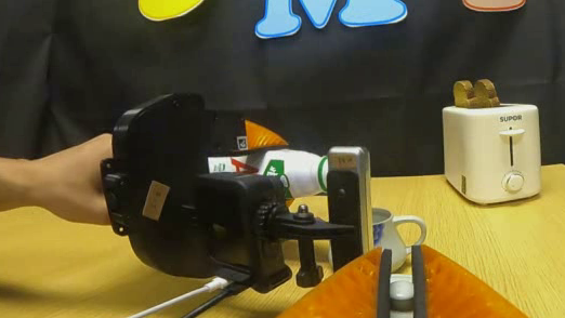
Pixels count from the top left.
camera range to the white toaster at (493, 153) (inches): 16.2
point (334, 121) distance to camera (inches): 29.5
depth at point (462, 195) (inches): 20.1
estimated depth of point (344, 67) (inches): 27.6
